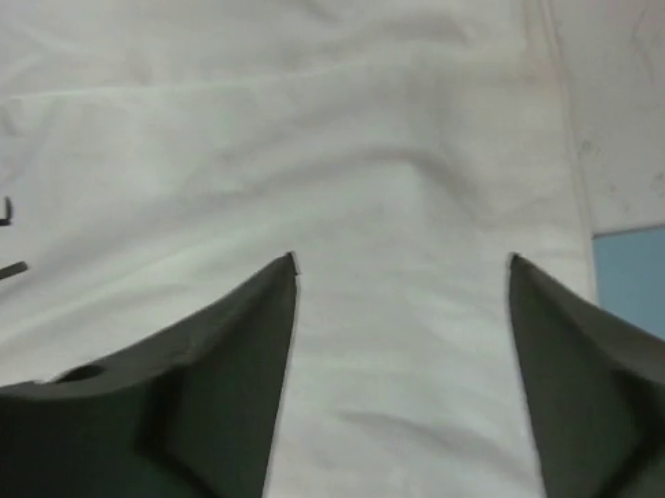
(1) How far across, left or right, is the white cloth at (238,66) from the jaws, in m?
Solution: Left 0.079m
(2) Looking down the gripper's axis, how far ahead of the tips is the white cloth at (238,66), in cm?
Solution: Roughly 13.4cm
